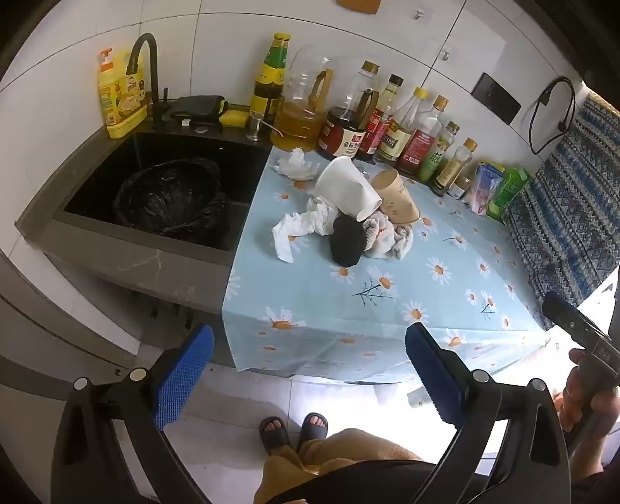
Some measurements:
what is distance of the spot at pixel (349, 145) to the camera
50.6 cm.
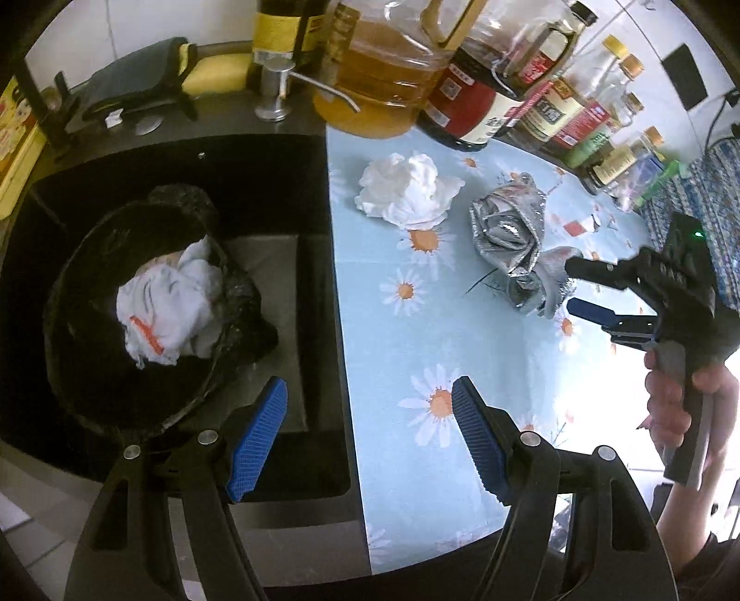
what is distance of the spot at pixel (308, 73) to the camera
21.1 cm.
